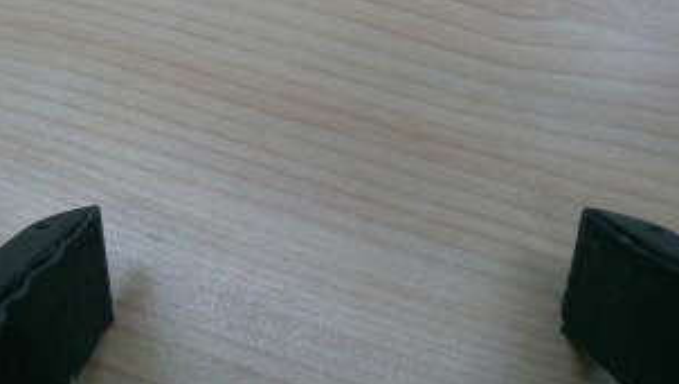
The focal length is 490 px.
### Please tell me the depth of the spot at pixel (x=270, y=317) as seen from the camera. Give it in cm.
9.6 cm.

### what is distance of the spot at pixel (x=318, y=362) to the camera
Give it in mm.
93 mm.

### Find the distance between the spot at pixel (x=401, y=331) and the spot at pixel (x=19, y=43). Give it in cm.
12.1 cm.

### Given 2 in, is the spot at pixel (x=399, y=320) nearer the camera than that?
No.

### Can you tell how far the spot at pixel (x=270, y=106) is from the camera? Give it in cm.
11.9 cm.

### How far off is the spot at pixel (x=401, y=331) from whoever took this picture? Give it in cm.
9.8 cm.

